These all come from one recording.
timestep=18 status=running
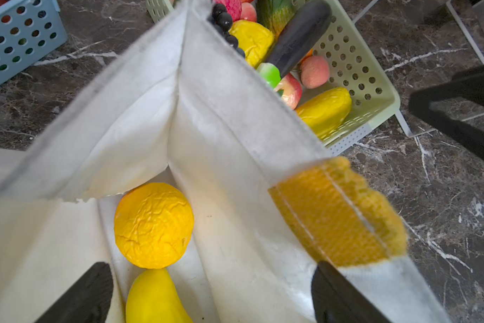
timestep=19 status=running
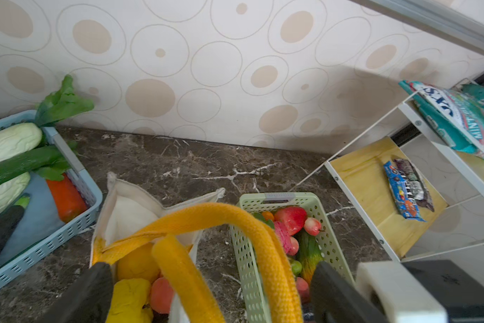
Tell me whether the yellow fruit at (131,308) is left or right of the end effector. Left.
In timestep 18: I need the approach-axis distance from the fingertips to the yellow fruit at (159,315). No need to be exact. 6 cm.
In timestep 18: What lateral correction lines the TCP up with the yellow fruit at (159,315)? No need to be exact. 4 cm to the left.
